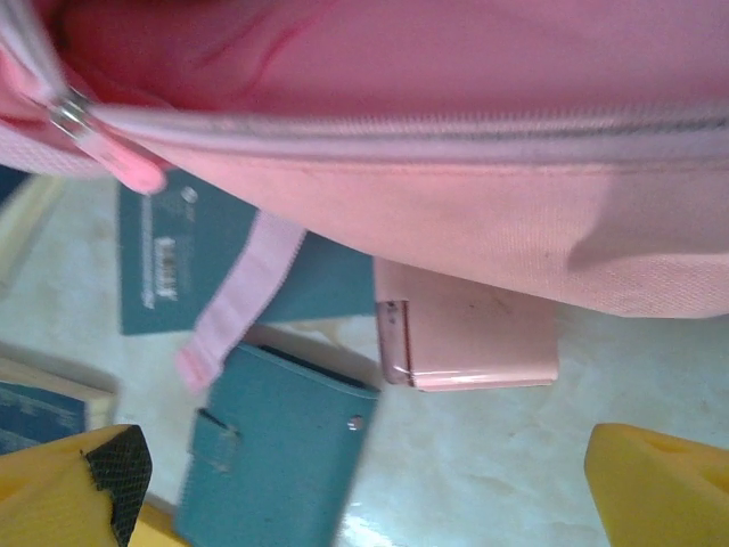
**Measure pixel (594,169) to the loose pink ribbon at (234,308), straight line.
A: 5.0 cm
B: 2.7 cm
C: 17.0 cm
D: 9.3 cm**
C

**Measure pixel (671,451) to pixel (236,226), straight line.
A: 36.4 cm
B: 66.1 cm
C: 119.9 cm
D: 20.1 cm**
D

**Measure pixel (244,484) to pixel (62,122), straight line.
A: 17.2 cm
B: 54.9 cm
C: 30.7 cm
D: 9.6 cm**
A

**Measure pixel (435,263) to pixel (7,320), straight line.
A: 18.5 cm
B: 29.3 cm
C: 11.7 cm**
B

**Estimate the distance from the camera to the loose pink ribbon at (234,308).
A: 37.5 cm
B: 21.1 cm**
B

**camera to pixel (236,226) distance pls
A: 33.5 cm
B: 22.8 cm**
B

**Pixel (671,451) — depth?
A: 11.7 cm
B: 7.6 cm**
B

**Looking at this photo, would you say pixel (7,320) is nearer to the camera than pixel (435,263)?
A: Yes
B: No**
B

